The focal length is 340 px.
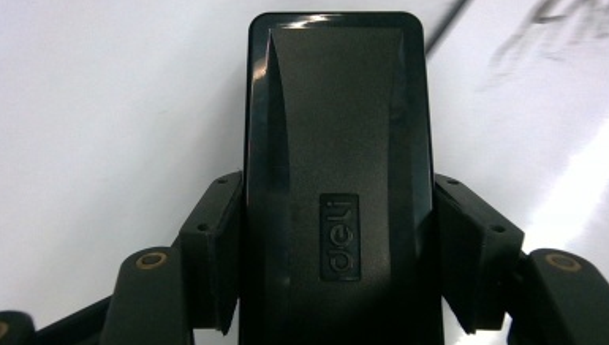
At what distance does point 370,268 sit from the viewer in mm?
74

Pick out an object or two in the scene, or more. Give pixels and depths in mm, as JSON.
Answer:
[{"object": "black eraser", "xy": [336, 144], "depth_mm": 80}]

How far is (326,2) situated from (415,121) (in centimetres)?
8.2

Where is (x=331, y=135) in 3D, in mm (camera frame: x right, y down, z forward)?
(6, -9, 80)

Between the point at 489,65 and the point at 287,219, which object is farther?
the point at 489,65

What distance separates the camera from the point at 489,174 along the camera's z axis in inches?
4.49

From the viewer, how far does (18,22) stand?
157 millimetres

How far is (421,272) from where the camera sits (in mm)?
74

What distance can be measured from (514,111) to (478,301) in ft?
0.255

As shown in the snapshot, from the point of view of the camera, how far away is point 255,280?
7.4 centimetres

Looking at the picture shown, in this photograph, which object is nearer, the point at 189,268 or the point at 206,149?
the point at 189,268

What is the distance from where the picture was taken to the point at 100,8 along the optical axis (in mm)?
152

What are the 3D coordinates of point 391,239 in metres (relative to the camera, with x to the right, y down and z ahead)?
(0.019, 0.015, 0.075)

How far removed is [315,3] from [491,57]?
0.069m

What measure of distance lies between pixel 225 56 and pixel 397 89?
0.273ft

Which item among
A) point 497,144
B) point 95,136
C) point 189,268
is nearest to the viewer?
point 189,268

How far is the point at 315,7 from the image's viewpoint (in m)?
0.138

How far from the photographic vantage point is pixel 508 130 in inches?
4.55
